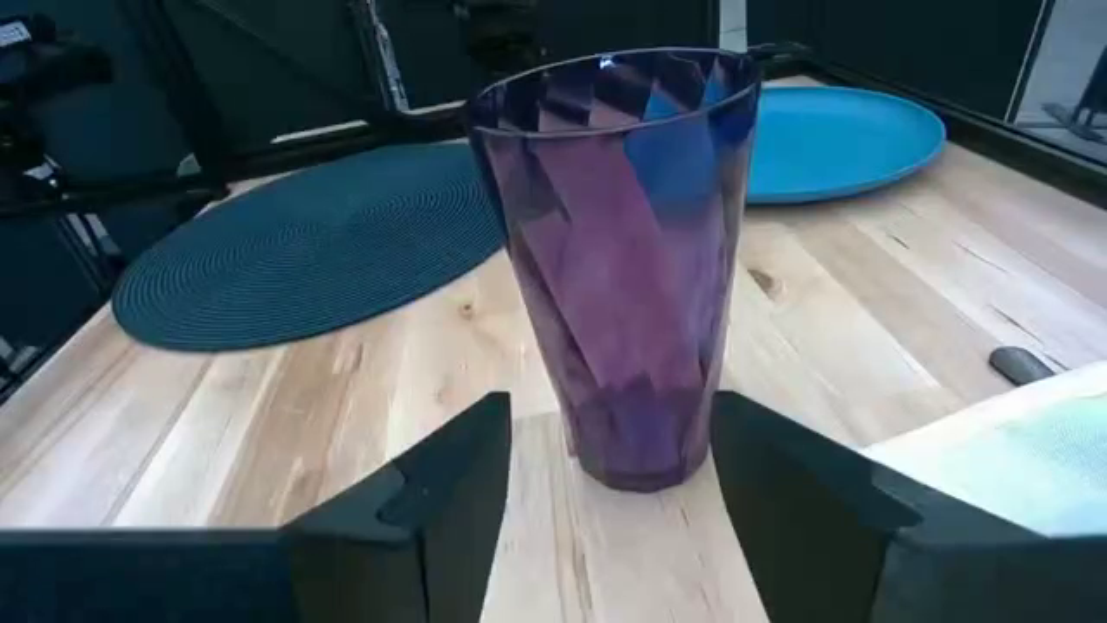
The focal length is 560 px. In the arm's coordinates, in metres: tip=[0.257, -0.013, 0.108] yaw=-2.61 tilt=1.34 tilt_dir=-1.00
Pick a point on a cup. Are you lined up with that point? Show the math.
Cup: at (613, 132)
Spot straight below the gripper: below the image
Gap right in the image ≈ 0.009 m
Gap up in the image ≈ 0.054 m
Image right, in the arm's axes = (cos(yaw), sin(yaw)) = (cos(-2.61), sin(-2.61)) = (-0.862, -0.507)
Image up, in the arm's axes = (-sin(yaw), cos(yaw)) = (0.507, -0.862)
Move = gap right · image right + gap up · image up = 0.009 · (-0.862, -0.507) + 0.054 · (0.507, -0.862) = (0.020, -0.051) m
Goal = tip + move = (0.257, -0.013) + (0.020, -0.051) = (0.277, -0.064) m
Length of the move = √(0.020² + (-0.051)²) = 0.055 m
Lined up (within 0.02 m)? 0.055 ≥ 0.02, so no
